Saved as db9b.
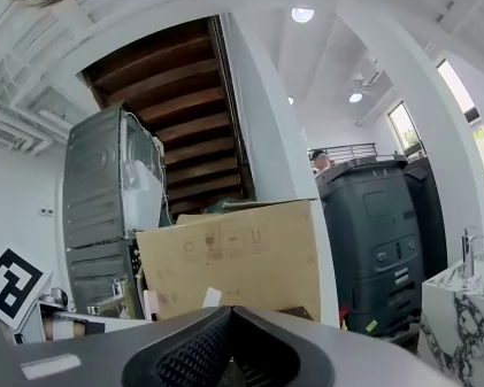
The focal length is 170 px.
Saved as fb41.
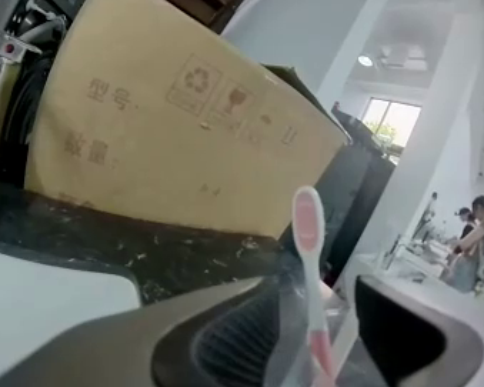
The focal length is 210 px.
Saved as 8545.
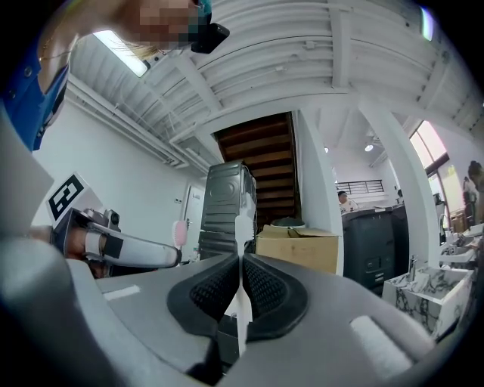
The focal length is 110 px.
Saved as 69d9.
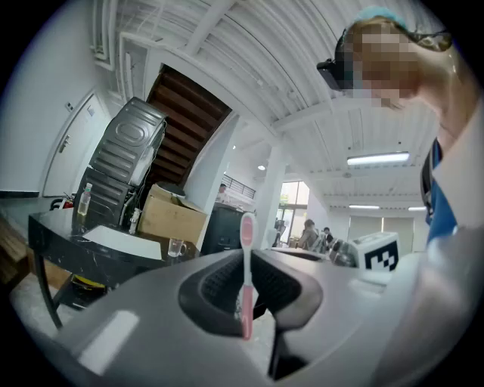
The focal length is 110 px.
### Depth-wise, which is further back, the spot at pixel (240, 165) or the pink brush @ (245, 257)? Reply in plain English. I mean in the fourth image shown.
Between the spot at pixel (240, 165) and the pink brush @ (245, 257), the more distant from the lens is the spot at pixel (240, 165).

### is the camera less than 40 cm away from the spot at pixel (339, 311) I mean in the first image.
No

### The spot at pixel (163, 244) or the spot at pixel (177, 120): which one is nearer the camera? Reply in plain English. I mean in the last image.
From the camera's viewpoint, the closer of the spot at pixel (163, 244) and the spot at pixel (177, 120) is the spot at pixel (163, 244).

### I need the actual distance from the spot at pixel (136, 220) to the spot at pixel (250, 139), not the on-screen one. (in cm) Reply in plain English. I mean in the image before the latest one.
From the spot at pixel (136, 220) to the spot at pixel (250, 139) it is 261.1 cm.

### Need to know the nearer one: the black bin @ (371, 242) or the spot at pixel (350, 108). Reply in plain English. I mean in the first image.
In the depth comparison of the black bin @ (371, 242) and the spot at pixel (350, 108), the closer one is the black bin @ (371, 242).

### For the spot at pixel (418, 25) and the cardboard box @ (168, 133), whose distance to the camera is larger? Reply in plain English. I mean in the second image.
Comparing how far the spot at pixel (418, 25) and the cardboard box @ (168, 133) are from the camera, the farther is the spot at pixel (418, 25).

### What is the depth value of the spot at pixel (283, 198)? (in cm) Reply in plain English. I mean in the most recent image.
The camera's distance to the spot at pixel (283, 198) comes out to 421.8 cm.

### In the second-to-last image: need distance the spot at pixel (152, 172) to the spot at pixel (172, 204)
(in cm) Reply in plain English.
The Euclidean distance from the spot at pixel (152, 172) to the spot at pixel (172, 204) measures 87.3 cm.

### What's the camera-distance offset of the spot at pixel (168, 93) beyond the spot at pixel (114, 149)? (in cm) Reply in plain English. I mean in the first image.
The additional distance from the camera to the spot at pixel (168, 93), beyond the spot at pixel (114, 149), is 74.6 cm.

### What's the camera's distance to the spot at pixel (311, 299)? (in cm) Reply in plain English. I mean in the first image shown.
Measured from the camera, the spot at pixel (311, 299) is 42.9 cm away.

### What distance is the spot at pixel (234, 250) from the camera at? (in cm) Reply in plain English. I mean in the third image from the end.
Measured from the camera, the spot at pixel (234, 250) is 38.3 cm away.

